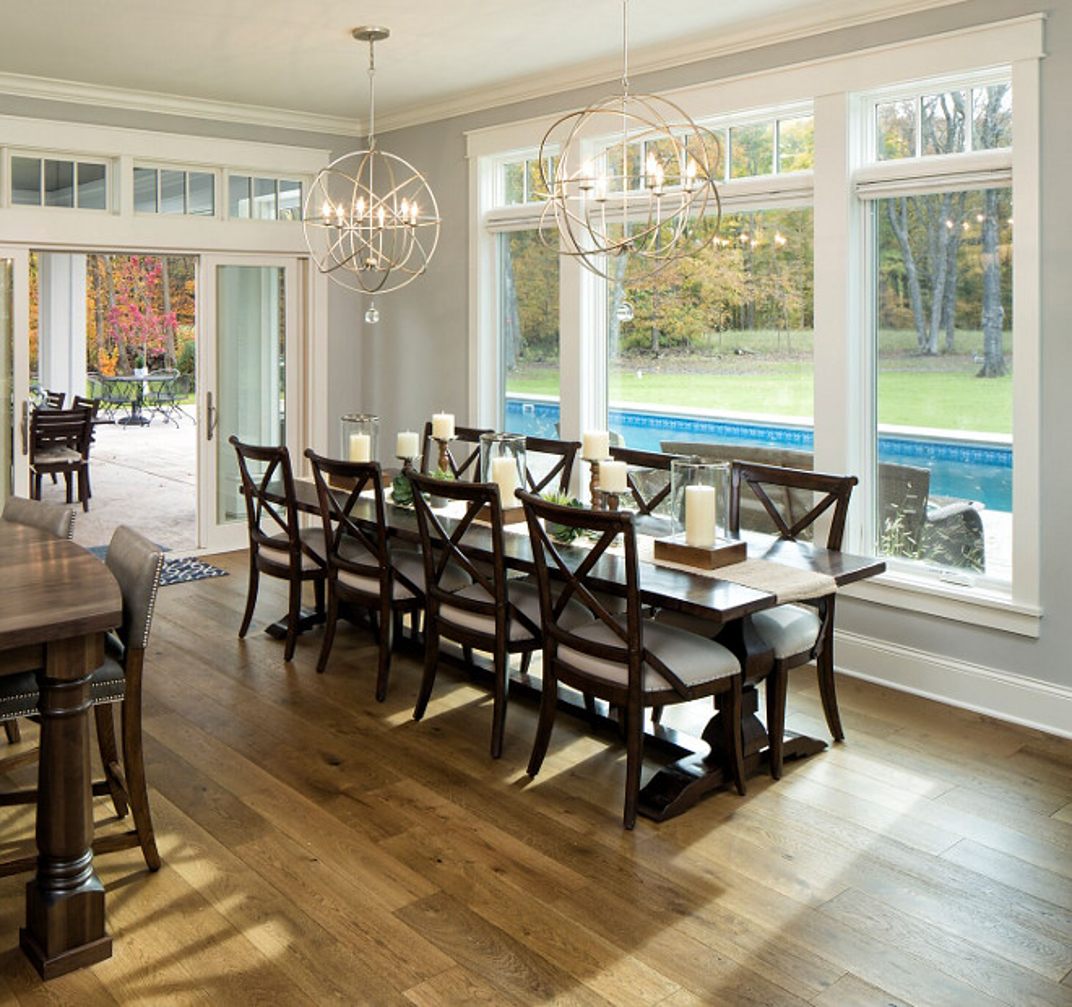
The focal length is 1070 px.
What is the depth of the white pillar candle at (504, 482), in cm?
429.7
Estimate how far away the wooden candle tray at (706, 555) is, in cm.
353.9
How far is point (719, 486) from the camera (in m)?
3.535
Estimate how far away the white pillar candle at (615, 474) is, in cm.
372.1
